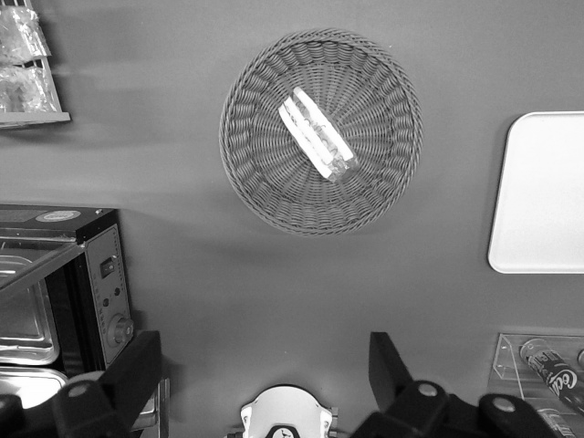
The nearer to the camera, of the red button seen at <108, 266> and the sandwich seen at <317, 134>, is the sandwich.
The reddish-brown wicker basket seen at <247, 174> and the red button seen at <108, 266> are 27.8 centimeters apart.
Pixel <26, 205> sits 61.7 centimeters from the camera.
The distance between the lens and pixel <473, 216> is 58.8 centimeters.
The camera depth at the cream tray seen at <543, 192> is 56.8 centimeters.
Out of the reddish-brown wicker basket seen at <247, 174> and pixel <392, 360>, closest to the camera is pixel <392, 360>.
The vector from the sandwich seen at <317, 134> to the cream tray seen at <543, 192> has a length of 39.1 centimeters.
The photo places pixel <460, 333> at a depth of 65.8 centimeters.
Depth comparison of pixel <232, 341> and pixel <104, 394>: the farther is pixel <232, 341>.
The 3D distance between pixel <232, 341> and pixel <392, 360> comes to 61.7 centimeters.
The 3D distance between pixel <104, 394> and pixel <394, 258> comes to 56.4 centimeters.
